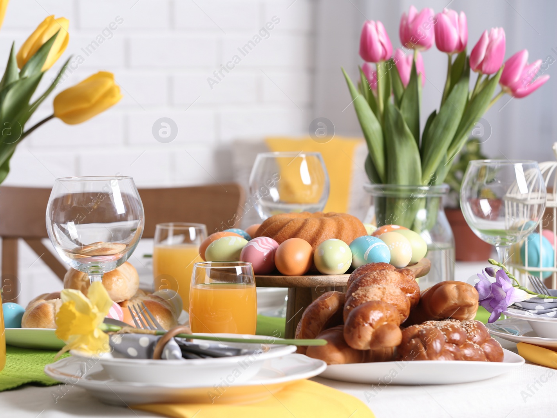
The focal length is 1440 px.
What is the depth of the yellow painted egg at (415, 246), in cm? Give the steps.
Endpoints: (398, 229), (416, 263)
True size ≈ 4.6 cm
Size in the image = √((416 − 398)² + (263 − 229)²) = 38 px
Distance from the camera = focal length × true size ÷ size in the image = 1440 × 4.6 ÷ 38 = 174.3 cm
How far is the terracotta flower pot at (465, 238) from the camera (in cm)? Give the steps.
Endpoints: (459, 208), (471, 261)
True size ≈ 12.0 cm
Size in the image = √((471 − 459)² + (261 − 208)²) = 54 px
Distance from the camera = focal length × true size ÷ size in the image = 1440 × 12.0 ÷ 54 = 320.0 cm
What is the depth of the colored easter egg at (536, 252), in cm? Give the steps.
Endpoints: (537, 232), (537, 276)
True size ≈ 6.2 cm
Size in the image = 276 − 232 = 44 px
Distance from the camera = focal length × true size ÷ size in the image = 1440 × 6.2 ÷ 44 = 202.9 cm
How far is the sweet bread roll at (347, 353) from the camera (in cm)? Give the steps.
Endpoints: (306, 351), (394, 347)
True size ≈ 9.4 cm
Size in the image = √((394 − 306)² + (351 − 347)²) = 88 px
Distance from the camera = focal length × true size ÷ size in the image = 1440 × 9.4 ÷ 88 = 153.8 cm
